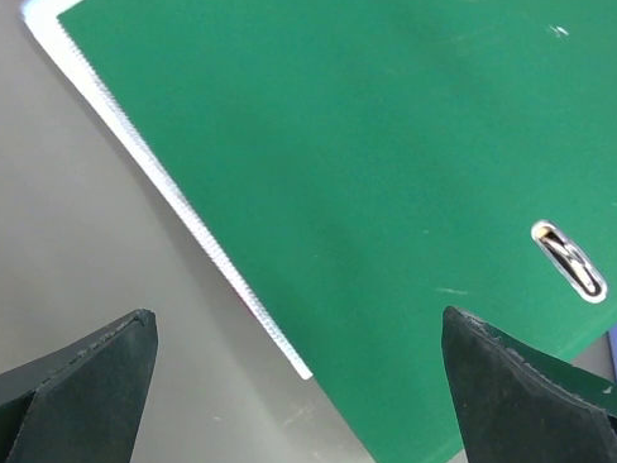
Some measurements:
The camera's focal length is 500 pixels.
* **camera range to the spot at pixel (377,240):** 8.6 inches.
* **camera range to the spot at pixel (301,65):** 9.3 inches.
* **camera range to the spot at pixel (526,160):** 8.9 inches.
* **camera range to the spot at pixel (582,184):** 8.8 inches.
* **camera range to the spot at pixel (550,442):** 3.3 inches.
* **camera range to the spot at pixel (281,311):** 8.4 inches.
